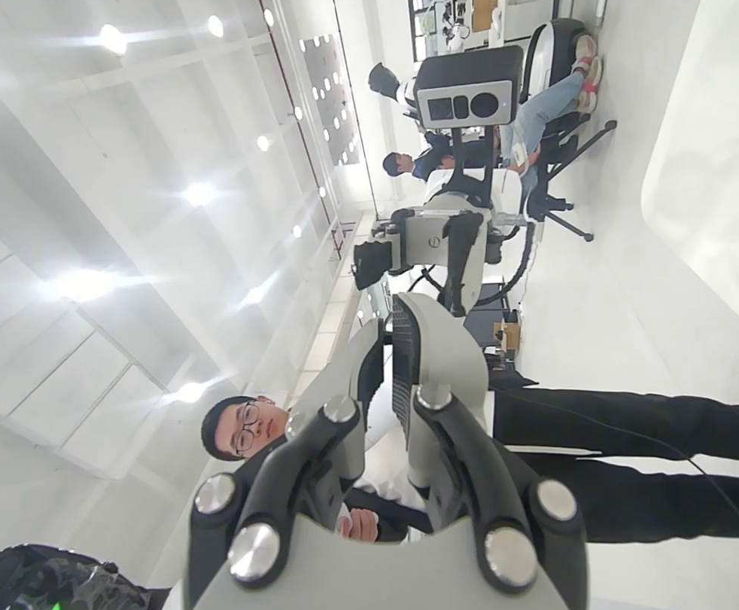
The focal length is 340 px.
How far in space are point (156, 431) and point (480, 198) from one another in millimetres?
4057

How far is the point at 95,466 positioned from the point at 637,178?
4377 millimetres

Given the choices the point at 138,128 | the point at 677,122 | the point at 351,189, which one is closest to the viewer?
the point at 677,122

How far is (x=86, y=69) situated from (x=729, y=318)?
4.617 metres

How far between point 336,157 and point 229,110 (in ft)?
7.710

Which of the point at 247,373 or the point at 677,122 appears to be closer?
the point at 677,122

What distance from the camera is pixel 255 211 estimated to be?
4774mm

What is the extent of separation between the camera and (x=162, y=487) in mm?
3411

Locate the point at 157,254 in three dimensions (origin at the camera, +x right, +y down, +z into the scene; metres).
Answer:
(-2.116, -0.493, 3.493)

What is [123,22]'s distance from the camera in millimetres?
3333

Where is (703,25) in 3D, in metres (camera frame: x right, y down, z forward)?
(0.331, -0.275, 0.323)

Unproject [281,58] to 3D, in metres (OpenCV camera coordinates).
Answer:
(-1.355, -3.822, 5.421)

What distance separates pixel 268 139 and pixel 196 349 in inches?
123.55

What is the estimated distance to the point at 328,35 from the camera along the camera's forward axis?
5.474 meters

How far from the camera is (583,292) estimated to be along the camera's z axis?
2307 mm

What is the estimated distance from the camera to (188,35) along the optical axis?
12.942 feet

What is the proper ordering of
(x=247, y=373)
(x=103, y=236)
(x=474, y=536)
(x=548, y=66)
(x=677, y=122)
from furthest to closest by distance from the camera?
(x=247, y=373) > (x=103, y=236) > (x=548, y=66) > (x=677, y=122) > (x=474, y=536)

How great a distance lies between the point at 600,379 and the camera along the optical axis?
2.078 m

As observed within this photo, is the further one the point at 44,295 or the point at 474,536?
the point at 44,295

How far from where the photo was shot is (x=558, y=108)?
2.067 meters

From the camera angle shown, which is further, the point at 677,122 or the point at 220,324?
the point at 220,324

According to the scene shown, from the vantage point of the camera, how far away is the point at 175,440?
140.58 inches

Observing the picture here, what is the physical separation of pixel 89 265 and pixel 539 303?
433.6 cm
